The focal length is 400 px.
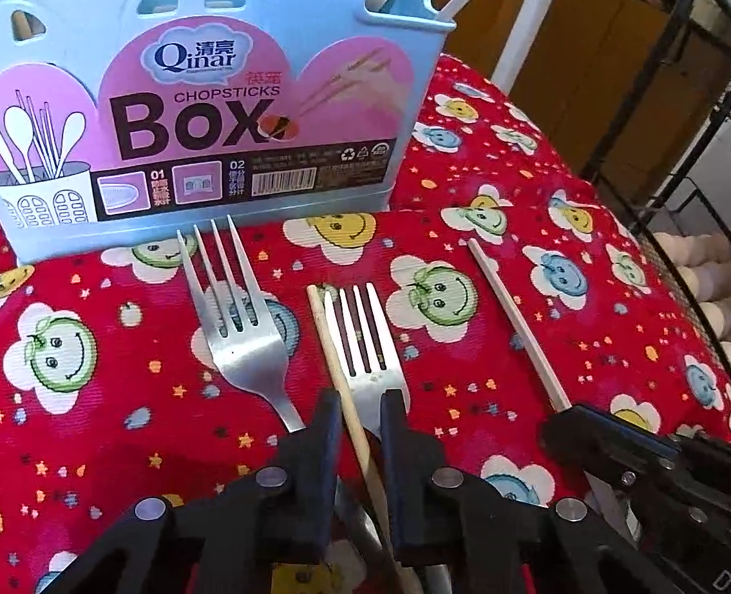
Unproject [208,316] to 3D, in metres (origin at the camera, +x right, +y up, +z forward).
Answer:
(-0.054, -0.007, 0.130)

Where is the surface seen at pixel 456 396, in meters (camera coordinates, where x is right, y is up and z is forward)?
(0.033, -0.036, 0.138)

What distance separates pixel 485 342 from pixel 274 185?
0.104 metres

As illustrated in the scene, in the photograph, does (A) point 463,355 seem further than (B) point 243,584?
Yes

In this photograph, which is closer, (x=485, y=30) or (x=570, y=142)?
(x=570, y=142)

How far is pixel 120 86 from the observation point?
0.293 ft

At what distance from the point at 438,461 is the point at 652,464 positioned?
7.5 cm

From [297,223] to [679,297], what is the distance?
13.49 inches

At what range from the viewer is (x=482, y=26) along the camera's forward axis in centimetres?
105.0

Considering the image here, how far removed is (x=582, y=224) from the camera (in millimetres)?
215

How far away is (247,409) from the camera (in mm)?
120

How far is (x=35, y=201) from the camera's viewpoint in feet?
0.349

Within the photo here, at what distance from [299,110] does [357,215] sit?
2.21 inches

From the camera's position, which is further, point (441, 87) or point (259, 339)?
point (441, 87)

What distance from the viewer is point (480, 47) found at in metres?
1.117

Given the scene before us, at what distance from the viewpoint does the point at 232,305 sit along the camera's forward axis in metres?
0.136

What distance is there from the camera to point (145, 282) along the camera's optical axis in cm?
12.5
